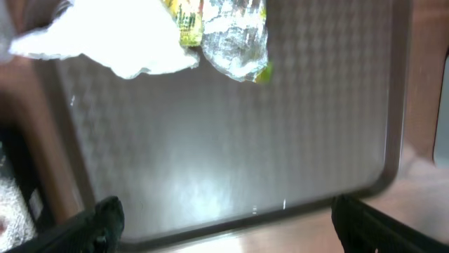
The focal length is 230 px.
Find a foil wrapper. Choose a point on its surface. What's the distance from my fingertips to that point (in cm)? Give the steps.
Where the fingertips would meet: at (223, 207), depth ~ 9.5 cm
Foil wrapper: at (234, 17), depth ~ 22.7 cm
Forward = object depth - fingertip depth = 22.7 - 9.5 = 13.2 cm
Right of the fingertips ~ 0.9 cm
Down from the fingertips ~ -14.3 cm
Straight-line distance = sqrt(forward**2 + right**2 + down**2) = sqrt(13.2**2 + 0.9**2 + (-14.3)**2) = 19.5 cm
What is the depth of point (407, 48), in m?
0.30
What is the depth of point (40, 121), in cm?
23.0
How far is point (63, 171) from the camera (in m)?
0.24
